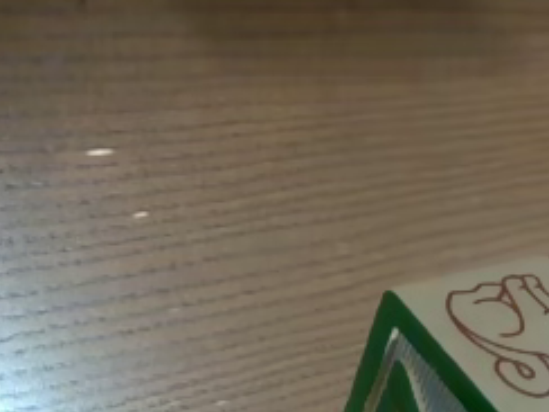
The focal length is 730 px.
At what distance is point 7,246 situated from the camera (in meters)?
0.167

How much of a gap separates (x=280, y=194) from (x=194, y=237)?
0.082 feet

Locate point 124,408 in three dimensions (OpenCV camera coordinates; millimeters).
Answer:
(-36, 51, 188)

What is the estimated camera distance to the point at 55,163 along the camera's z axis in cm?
16.7

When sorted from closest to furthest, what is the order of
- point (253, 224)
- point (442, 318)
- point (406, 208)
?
point (442, 318) → point (253, 224) → point (406, 208)

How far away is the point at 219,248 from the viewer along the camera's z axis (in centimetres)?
19.0

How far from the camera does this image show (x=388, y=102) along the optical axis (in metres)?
0.204

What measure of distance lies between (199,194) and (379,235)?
0.190 feet

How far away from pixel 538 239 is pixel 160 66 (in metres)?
0.146

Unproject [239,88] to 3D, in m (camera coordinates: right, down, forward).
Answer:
(-0.008, -0.029, 0.183)

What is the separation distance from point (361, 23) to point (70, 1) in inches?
2.90

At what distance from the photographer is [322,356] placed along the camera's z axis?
214 mm

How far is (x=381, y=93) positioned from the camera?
0.202 m

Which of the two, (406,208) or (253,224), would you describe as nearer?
(253,224)

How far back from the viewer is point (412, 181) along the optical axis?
0.214 m

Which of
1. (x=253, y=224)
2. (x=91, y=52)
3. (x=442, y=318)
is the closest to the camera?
(x=442, y=318)

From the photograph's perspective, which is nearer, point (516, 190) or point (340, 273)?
point (340, 273)

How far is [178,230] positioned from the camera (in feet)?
0.604

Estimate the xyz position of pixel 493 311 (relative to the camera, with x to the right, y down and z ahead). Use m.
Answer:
(0.029, 0.014, 0.094)

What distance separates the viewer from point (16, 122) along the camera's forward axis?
0.162m

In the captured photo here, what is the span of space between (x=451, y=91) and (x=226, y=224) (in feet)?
0.259

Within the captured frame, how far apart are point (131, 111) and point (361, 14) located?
6.6cm
